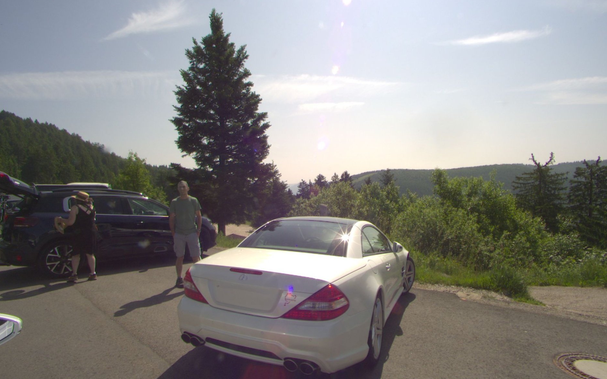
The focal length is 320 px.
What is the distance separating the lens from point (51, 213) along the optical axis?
595 cm

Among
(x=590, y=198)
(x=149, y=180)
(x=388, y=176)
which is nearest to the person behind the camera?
(x=149, y=180)

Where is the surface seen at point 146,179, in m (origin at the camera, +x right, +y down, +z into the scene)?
(-10.55, -0.65, 21.35)

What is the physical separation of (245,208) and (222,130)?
14.9ft

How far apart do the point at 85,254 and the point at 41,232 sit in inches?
32.7

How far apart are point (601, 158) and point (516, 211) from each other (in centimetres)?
4347

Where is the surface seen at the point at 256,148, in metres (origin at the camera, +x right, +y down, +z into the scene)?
(-2.42, -2.06, 16.48)

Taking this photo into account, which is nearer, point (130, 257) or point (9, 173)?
point (9, 173)

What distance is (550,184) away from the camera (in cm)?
4855

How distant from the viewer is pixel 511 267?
37.9 ft

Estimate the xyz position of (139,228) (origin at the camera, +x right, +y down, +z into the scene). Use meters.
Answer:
(-3.64, 0.84, 7.03)

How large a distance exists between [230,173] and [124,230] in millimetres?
10160

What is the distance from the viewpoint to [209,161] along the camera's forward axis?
16.1 m

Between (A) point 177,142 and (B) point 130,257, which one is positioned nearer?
(B) point 130,257

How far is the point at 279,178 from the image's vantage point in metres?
29.9

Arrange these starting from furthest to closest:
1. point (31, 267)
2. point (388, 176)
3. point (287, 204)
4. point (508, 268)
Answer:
point (287, 204), point (388, 176), point (508, 268), point (31, 267)

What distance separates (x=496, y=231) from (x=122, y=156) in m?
21.8

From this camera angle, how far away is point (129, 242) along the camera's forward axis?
6.87m

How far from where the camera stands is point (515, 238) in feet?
47.9

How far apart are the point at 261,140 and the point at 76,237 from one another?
12.3 metres

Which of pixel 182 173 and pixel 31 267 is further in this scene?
pixel 182 173

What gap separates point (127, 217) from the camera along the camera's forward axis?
688cm

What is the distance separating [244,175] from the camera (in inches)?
643
